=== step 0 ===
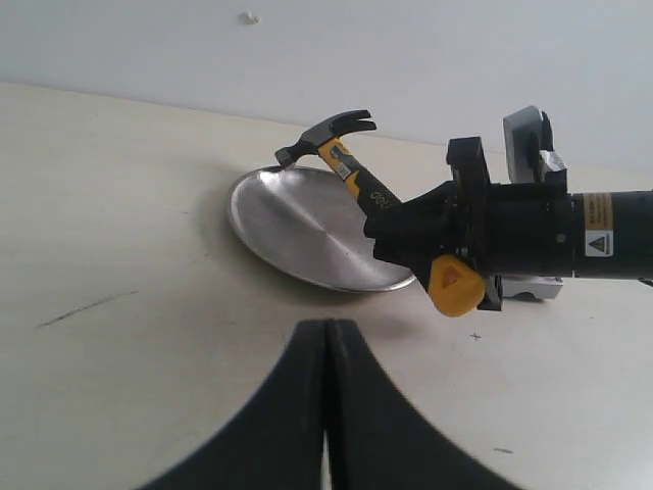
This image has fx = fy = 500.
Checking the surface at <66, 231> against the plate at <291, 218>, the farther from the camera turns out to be the plate at <291, 218>.
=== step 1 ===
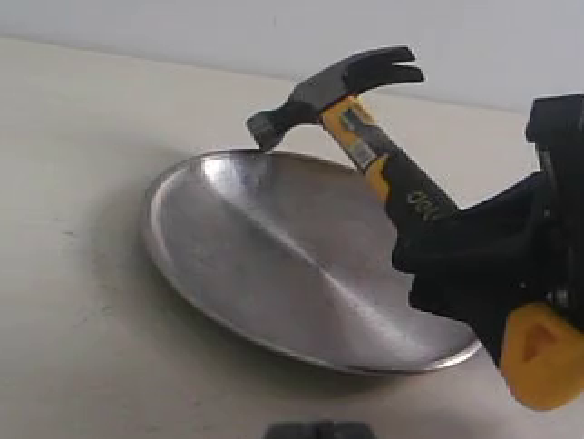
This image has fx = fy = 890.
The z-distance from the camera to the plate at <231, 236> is 50.1 cm.
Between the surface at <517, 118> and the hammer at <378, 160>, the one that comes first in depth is the hammer at <378, 160>.
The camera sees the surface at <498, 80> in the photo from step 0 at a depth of 76.6 cm.
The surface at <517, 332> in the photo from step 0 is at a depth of 45.7 cm.
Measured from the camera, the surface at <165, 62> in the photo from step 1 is 68.6 cm away.
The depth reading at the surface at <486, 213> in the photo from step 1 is 36.7 cm.
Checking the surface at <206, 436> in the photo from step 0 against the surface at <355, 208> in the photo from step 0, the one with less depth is the surface at <206, 436> in the photo from step 0.
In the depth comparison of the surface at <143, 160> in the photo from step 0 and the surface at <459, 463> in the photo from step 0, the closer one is the surface at <459, 463> in the photo from step 0.
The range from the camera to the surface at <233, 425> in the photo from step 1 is 38.2 cm.
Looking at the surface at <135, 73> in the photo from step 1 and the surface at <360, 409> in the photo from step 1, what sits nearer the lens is the surface at <360, 409> in the photo from step 1.
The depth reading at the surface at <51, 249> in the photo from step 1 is 45.5 cm.
